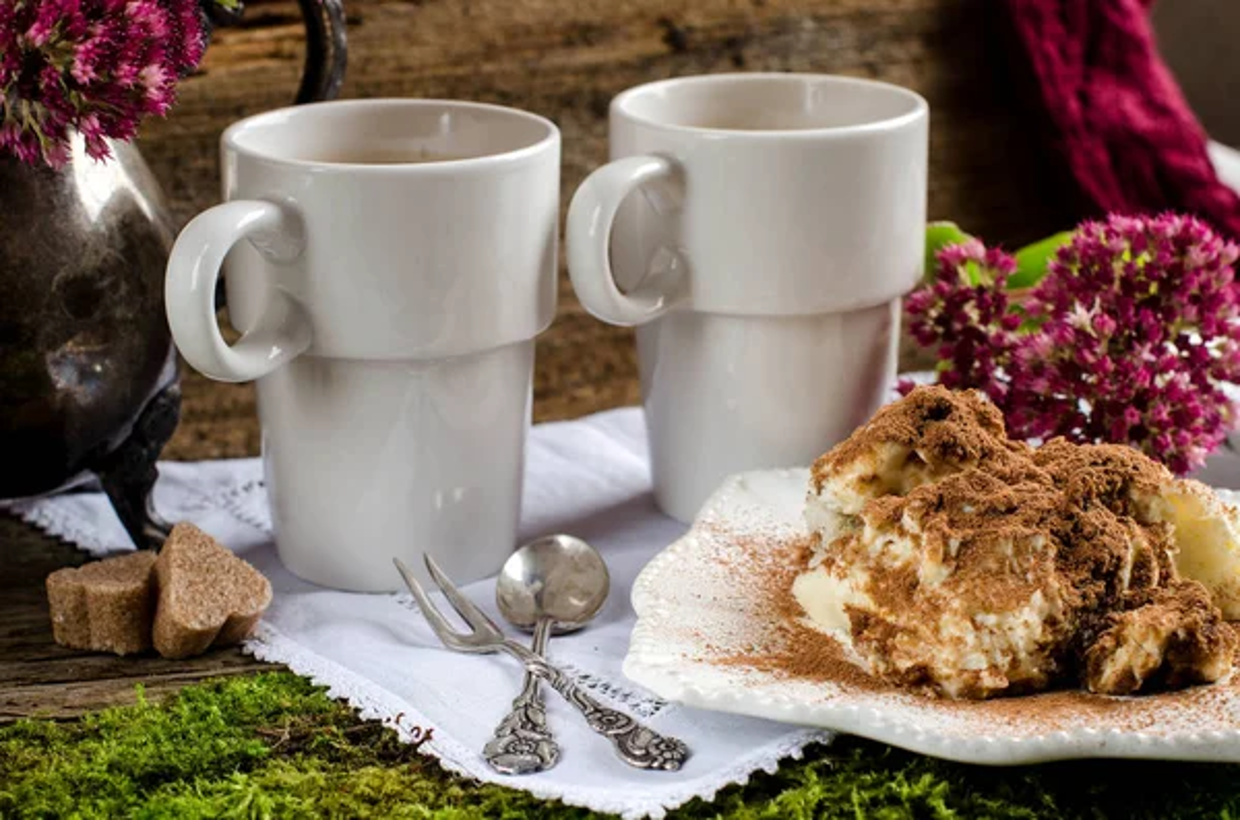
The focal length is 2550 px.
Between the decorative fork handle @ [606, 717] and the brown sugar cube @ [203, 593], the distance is 4.5 in.
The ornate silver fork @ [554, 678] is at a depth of 24.2 in.
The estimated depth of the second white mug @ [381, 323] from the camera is 25.6 in.
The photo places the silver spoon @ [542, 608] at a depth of 26.1 in.
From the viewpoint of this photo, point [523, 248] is 26.2 in away.
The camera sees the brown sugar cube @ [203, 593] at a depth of 25.3 in.
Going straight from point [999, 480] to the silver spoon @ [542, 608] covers 5.1 in.
